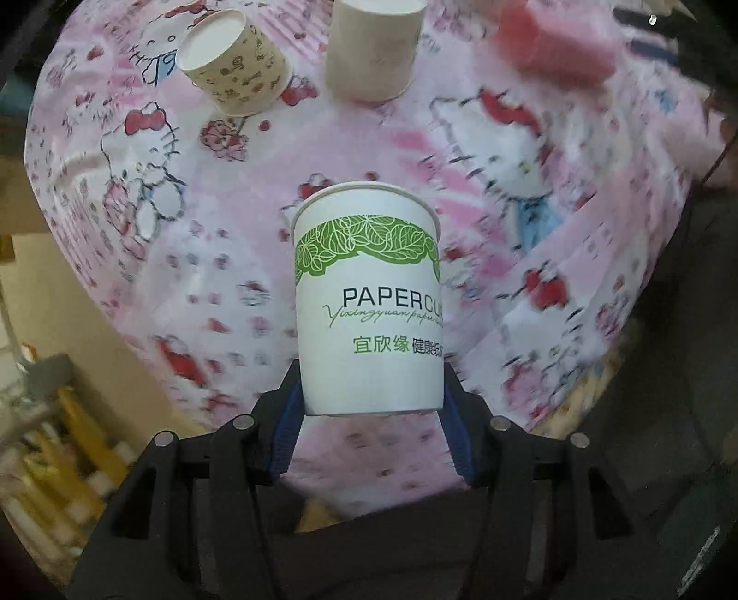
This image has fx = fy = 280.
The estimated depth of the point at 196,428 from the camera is 20 cm.
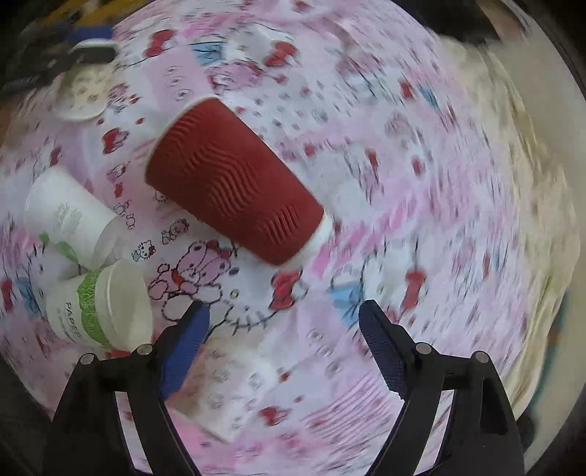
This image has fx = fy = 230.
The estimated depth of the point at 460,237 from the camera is 26 cm.
